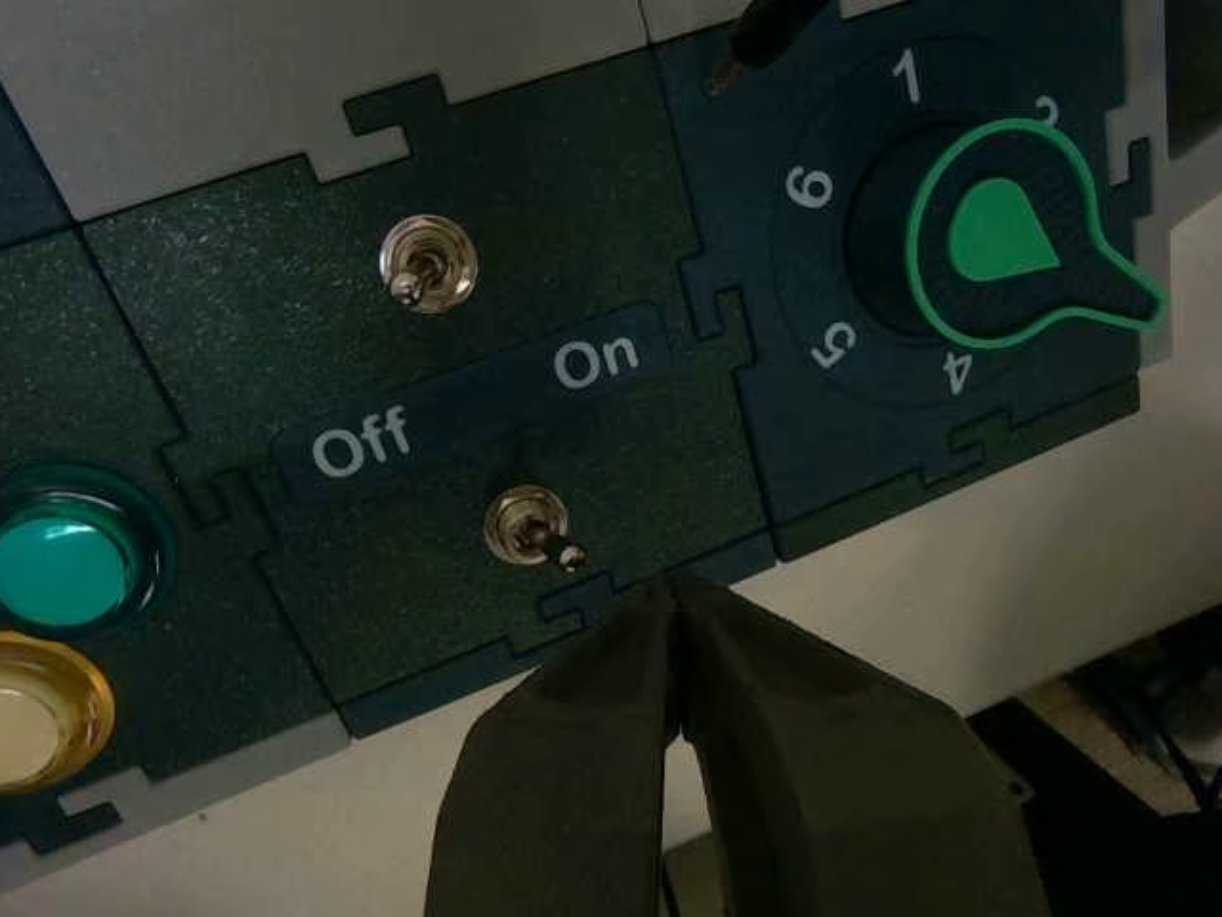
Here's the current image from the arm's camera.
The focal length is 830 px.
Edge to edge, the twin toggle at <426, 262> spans 1.8 cm.
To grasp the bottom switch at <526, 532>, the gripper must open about 1.7 cm.
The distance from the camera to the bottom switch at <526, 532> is 16.2 cm.
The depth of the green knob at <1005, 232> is 15.2 cm.
